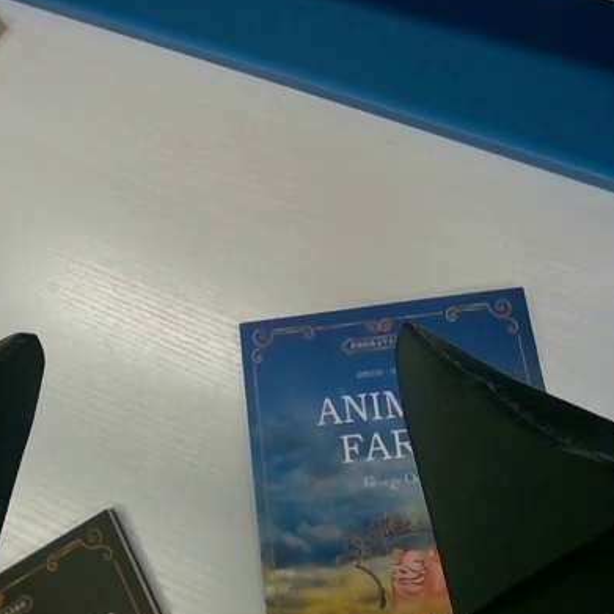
Q: A stop to keep the dark book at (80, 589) from being shoved away by the gripper should go on which side of the dark book, right or left, in the camera's view?
A: left
Q: For a person standing where the camera is and facing the same way, which hand, right or left, is nearer to the dark book?
A: left
